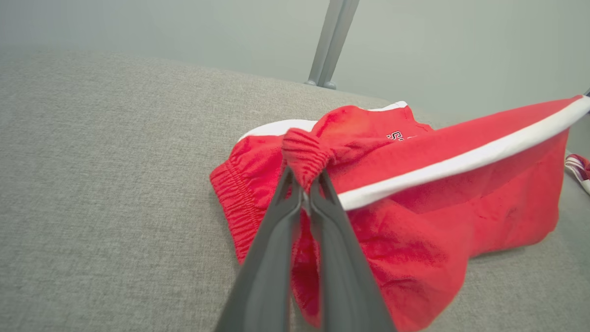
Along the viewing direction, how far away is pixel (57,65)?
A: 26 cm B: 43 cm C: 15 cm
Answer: A
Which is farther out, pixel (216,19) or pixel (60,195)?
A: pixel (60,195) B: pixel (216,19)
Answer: B
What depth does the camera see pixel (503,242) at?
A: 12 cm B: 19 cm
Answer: B
